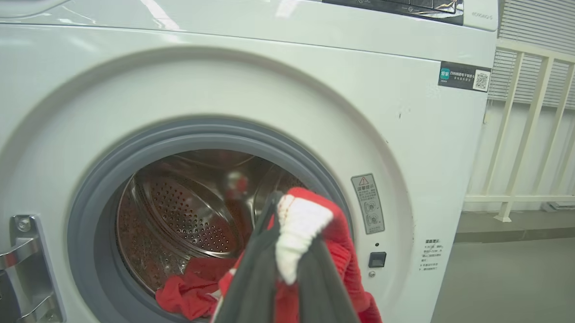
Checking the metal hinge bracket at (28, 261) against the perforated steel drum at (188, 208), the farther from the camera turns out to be the perforated steel drum.
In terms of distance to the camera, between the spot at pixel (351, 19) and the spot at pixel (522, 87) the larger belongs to the spot at pixel (522, 87).
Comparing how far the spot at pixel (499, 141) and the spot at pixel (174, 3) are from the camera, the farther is the spot at pixel (499, 141).
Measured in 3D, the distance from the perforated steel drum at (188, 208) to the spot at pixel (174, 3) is 47 centimetres.
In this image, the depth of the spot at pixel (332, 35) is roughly 21 centimetres.
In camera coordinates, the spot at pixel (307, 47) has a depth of 21 centimetres.
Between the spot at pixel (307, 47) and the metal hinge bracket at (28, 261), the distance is 33 centimetres.
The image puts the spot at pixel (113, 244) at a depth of 29 centimetres.
